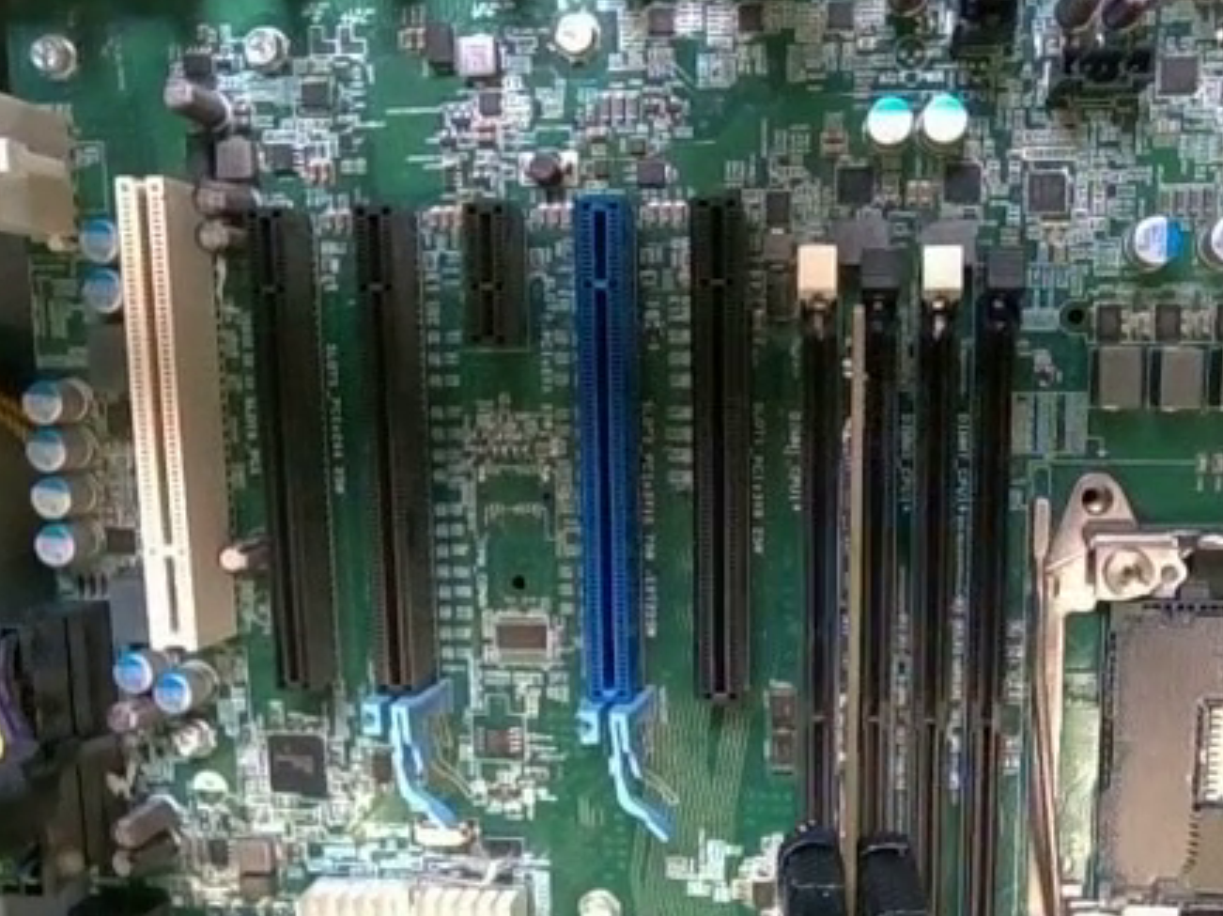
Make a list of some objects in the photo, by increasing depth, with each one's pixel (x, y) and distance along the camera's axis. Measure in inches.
- black memory slot: [883, 271], 7.0 in
- white expansion slot: [170, 308], 7.7 in
- black expansion slot: [494, 255], 7.7 in
- silver capacitor: [195, 102], 7.7 in
- black memory slot: [936, 395], 7.7 in
- black memory slot: [387, 246], 7.8 in
- black memory slot: [719, 319], 7.8 in
- black memory slot: [821, 373], 7.8 in
- black expansion slot: [286, 314], 8.0 in
- silver capacitor: [52, 401], 8.2 in
- silver capacitor: [153, 818], 8.6 in

